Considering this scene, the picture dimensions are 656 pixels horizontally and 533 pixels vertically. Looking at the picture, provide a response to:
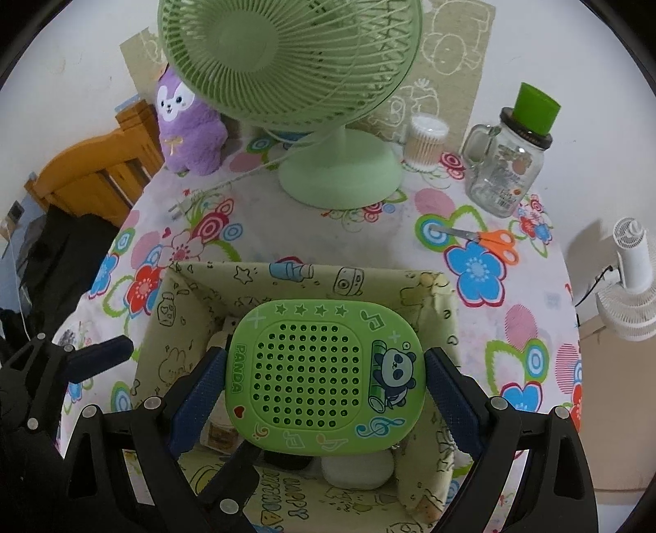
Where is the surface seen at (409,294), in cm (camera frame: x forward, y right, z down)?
(14.9, 5.1, 0.9)

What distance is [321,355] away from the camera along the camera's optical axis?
0.353 feet

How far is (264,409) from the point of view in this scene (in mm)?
98

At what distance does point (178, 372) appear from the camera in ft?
0.516

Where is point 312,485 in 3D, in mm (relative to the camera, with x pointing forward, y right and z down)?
(134, -10, 144)

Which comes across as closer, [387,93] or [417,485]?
[417,485]

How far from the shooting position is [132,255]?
0.291m

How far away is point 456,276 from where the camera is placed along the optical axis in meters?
0.249

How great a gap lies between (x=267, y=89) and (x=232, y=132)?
0.310 m

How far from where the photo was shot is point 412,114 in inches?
12.52

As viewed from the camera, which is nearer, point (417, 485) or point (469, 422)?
point (469, 422)

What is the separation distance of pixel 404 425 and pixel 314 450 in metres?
0.040

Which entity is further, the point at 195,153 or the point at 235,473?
the point at 195,153

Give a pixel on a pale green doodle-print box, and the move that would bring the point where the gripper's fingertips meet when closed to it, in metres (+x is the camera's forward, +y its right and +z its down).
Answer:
(197, 287), offset (0.047, -0.100, -0.031)

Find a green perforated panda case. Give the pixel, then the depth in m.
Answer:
[308,312], 0.116 m

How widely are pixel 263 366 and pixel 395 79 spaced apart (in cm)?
19.7

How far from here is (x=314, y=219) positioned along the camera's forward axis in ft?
0.960

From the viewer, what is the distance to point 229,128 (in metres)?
0.380

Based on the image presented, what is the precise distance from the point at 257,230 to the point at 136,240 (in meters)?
0.207
